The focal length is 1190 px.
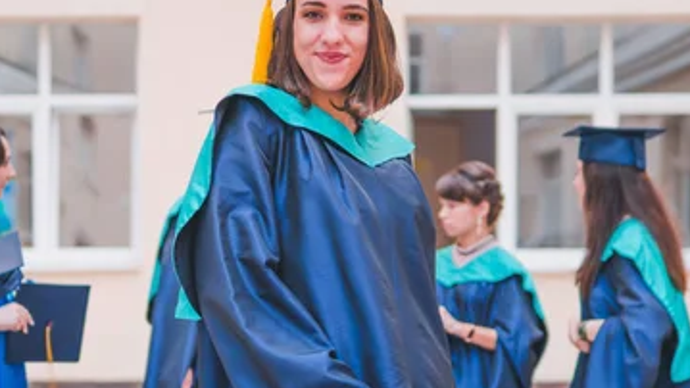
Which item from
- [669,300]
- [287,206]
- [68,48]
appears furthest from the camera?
[68,48]

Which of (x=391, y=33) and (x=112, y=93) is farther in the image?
(x=112, y=93)

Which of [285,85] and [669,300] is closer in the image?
[285,85]

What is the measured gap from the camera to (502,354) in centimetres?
496

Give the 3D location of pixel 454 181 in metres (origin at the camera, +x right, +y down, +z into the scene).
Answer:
(0.46, -0.05, 5.09)

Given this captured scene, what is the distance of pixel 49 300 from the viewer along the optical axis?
4606 millimetres

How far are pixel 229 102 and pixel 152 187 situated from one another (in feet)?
28.0

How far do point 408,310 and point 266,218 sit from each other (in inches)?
14.9

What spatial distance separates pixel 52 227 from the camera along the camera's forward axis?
11265 mm

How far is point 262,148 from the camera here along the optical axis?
2506 mm

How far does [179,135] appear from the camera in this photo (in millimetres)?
10918

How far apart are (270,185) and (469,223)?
8.86ft

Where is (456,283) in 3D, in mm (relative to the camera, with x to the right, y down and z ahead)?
(471, 379, 5075)

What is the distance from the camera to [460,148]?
11618 mm

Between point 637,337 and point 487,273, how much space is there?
32.1 inches

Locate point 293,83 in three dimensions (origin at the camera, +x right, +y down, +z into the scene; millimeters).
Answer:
(-115, -243, 2631)

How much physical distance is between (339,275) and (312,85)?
442 millimetres

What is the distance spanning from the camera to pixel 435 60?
11612 millimetres

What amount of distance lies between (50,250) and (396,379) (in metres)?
9.23

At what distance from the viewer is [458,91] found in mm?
11648

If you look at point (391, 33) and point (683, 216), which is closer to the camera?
point (391, 33)

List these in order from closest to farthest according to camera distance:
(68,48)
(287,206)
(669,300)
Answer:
1. (287,206)
2. (669,300)
3. (68,48)

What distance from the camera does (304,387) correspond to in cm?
233
